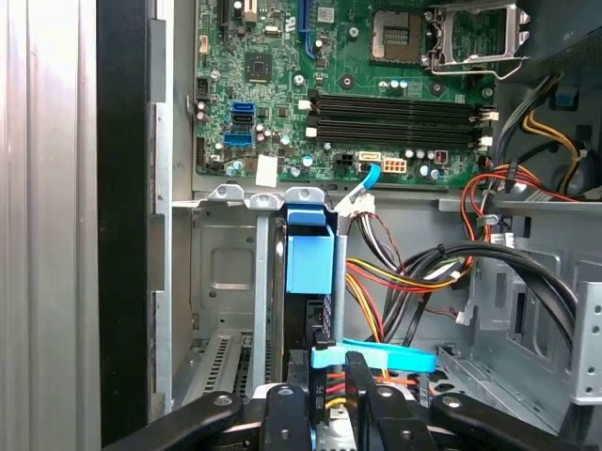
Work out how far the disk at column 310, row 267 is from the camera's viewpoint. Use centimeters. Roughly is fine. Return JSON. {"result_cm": 17}
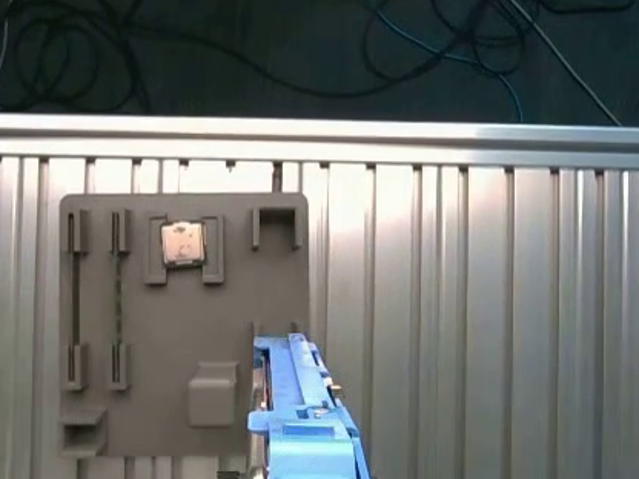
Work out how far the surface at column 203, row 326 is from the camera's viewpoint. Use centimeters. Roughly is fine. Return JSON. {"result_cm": 49}
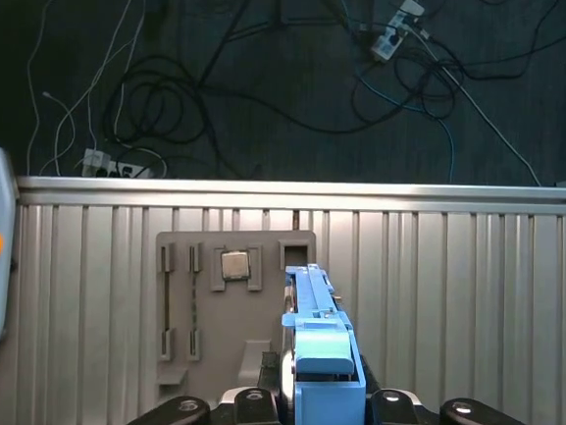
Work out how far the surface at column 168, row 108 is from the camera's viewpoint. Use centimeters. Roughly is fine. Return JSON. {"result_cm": 136}
